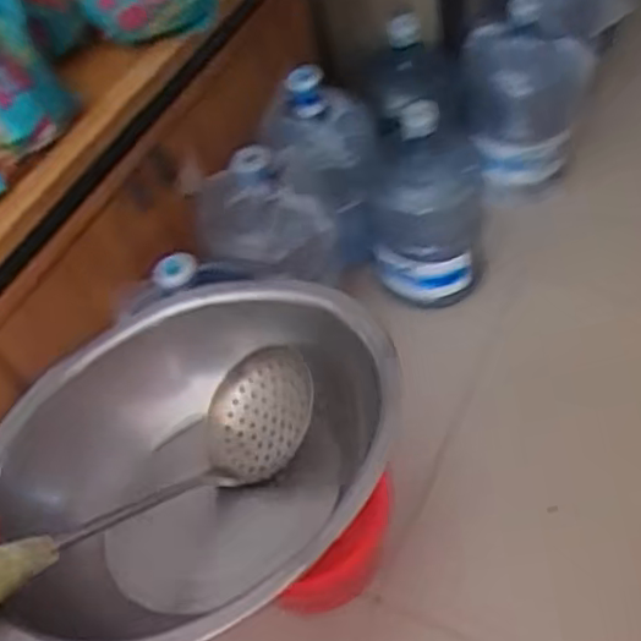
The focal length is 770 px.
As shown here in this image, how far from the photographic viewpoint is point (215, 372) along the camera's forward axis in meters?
0.635

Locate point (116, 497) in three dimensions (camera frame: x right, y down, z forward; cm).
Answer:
(-14.2, 12.5, 56.2)

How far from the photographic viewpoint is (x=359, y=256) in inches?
65.45

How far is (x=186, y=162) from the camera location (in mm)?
1388

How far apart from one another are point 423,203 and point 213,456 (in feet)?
3.044

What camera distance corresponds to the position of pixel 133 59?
4.254 feet

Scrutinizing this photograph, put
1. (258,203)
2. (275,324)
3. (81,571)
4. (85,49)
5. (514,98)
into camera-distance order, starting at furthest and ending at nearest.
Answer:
(514,98), (258,203), (85,49), (275,324), (81,571)

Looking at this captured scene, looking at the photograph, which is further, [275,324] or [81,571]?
[275,324]

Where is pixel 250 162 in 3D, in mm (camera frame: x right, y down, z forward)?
(-120, -279, 1381)

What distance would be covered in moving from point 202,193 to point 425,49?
0.765 metres

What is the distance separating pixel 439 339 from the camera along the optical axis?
1.669 metres

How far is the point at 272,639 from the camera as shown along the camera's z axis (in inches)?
54.01

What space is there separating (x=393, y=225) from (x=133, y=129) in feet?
1.668

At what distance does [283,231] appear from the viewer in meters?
1.423

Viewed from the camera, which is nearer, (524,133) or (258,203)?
(258,203)

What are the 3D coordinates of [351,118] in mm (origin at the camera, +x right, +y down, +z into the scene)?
(67, -411, 1565)

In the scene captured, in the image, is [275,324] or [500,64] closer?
[275,324]

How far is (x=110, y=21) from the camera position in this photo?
1.259 metres

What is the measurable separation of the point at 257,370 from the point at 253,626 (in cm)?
89.8

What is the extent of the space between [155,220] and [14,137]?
29.5cm

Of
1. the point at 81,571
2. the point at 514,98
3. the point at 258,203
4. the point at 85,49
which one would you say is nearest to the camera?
the point at 81,571

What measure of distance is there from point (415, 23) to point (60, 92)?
2.503 ft

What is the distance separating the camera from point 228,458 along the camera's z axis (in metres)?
0.620
